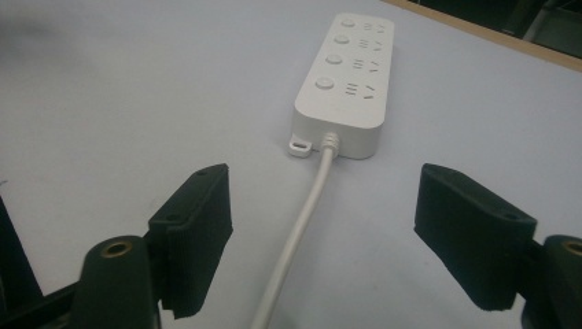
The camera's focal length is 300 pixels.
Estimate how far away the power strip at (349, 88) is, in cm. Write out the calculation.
True size ~ 6.5 cm
Edge pixels: (305, 82), (387, 94)
Size in pixels = sqrt((387 - 305)**2 + (94 - 82)**2) = 83 px
Depth = focal length * true size / size in pixels = 300 * 6.5 / 83 = 23.5 cm
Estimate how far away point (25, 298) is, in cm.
14.4
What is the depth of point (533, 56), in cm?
36.9
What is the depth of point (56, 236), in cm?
17.3
